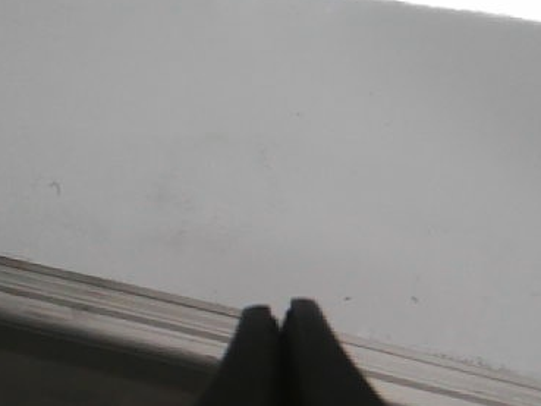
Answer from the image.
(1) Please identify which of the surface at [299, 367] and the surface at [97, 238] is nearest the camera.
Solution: surface at [299, 367]
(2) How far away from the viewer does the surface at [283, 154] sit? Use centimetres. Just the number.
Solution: 24.7
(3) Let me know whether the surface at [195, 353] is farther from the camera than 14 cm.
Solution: yes
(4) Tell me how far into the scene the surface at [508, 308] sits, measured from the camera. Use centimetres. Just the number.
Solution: 23.9
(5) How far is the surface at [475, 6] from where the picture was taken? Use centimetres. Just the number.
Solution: 25.5
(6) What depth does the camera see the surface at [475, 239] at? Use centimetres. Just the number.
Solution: 24.2
